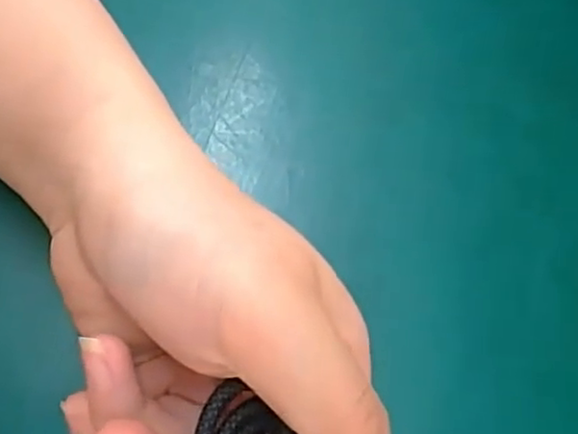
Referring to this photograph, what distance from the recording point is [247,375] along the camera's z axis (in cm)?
14.2

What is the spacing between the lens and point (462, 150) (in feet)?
0.911

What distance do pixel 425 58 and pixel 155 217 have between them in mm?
181

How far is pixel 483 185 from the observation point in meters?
0.275

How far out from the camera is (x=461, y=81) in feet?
0.933

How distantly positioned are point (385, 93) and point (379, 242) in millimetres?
66

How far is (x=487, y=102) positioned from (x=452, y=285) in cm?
7.9

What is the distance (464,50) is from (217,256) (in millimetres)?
189

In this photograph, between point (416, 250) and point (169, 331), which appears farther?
point (416, 250)

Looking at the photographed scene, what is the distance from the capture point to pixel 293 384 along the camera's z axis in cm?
14.0

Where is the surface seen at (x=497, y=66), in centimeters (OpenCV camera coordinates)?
(8.9, -6.5, 28.7)

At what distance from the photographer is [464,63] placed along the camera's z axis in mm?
286

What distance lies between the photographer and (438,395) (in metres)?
0.251

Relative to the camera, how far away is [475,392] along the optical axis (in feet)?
0.832

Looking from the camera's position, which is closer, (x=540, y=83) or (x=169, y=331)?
(x=169, y=331)

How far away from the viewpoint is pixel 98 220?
0.512 feet

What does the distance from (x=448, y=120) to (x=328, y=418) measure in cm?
17.3

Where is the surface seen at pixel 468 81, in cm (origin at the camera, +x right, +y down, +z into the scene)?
(7.6, -5.9, 28.5)

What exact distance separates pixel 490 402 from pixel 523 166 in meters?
0.094

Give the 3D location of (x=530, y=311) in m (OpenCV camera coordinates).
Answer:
(0.091, 0.034, 0.265)
